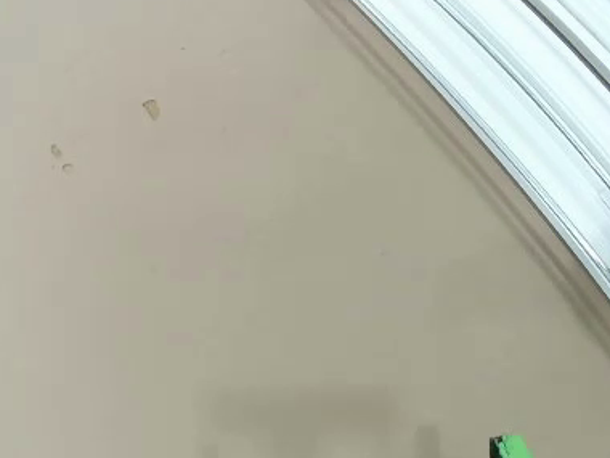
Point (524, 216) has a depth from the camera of 24.8 cm.
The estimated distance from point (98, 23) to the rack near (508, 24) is 22.6 cm.
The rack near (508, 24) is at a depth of 26.4 cm.
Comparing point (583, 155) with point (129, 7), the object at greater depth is point (129, 7).
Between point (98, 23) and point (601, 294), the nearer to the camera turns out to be point (601, 294).
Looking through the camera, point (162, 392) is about 25.8 cm away.
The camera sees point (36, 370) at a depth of 27.2 cm.
